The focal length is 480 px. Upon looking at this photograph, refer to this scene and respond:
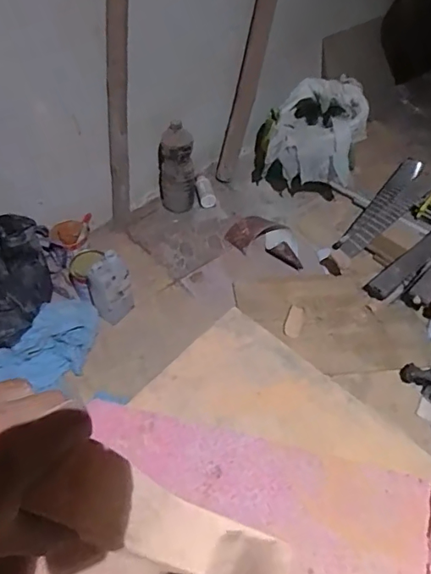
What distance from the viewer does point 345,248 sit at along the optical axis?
1.396 metres

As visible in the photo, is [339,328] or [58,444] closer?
[58,444]

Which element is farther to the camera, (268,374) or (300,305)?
(300,305)

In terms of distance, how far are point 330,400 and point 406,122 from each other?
1629 mm

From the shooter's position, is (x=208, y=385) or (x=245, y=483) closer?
(x=245, y=483)

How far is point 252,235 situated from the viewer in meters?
1.461

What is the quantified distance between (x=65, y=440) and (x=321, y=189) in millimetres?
1502

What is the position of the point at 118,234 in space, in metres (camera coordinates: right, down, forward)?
(-0.312, -0.171, 1.521)

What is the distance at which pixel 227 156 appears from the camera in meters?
1.679

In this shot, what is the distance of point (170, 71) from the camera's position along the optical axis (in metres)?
1.510

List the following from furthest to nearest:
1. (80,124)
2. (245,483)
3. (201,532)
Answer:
1. (80,124)
2. (245,483)
3. (201,532)

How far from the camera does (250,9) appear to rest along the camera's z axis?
140.4cm

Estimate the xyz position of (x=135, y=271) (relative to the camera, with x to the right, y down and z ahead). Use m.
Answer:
(-0.238, -0.052, 1.426)

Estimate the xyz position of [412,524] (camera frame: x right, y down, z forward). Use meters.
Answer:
(0.245, 0.293, 0.628)

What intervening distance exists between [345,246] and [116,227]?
0.728m

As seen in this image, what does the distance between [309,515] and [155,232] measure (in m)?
1.082

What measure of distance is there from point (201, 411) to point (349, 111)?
1.097 metres

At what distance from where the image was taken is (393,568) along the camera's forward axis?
0.597 meters

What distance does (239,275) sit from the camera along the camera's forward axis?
140.4 cm

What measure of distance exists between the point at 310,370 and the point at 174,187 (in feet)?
3.017

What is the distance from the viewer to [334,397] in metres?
0.738

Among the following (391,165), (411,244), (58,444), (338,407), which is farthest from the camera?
(391,165)

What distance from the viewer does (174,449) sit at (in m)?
0.671
